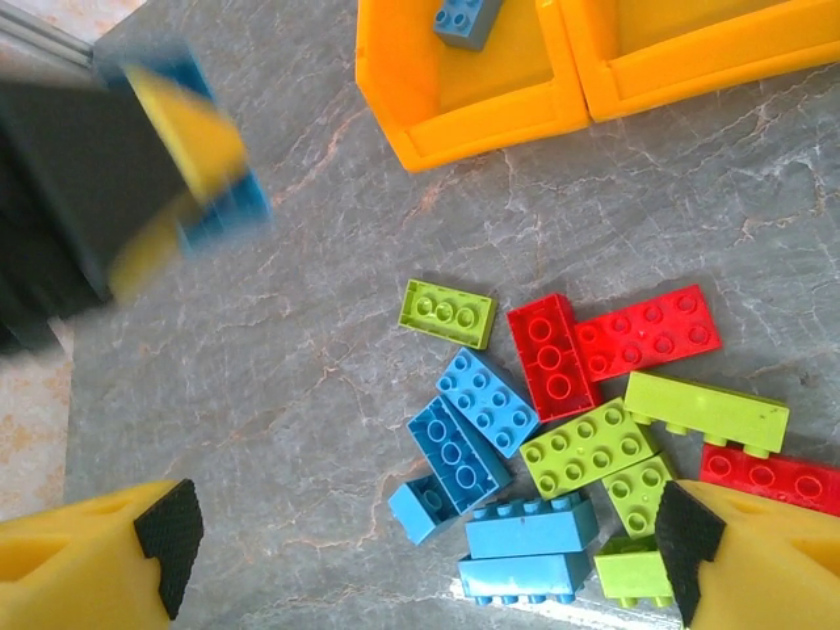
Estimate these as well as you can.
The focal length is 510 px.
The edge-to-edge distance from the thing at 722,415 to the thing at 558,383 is 1.8 cm.
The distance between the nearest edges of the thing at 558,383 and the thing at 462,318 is 1.6 cm.
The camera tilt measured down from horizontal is 55°.
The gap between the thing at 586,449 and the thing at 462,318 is 6.2 cm.
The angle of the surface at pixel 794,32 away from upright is 44°.
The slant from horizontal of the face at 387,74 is 87°.
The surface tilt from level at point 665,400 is 1°.
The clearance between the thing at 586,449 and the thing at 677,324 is 1.1 cm.
